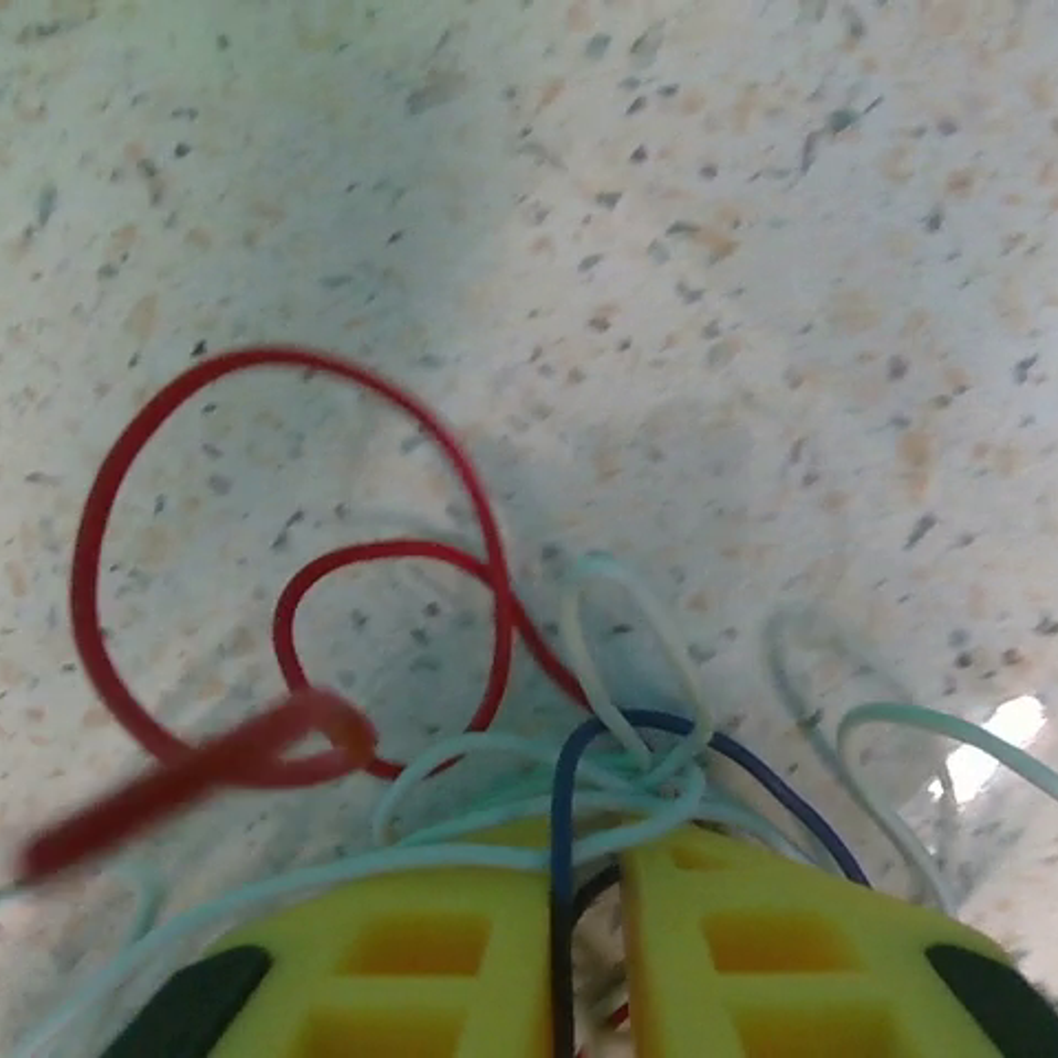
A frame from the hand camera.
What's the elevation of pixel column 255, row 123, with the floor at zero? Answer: Its height is 0.000 m.
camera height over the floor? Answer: The camera is at 0.097 m.
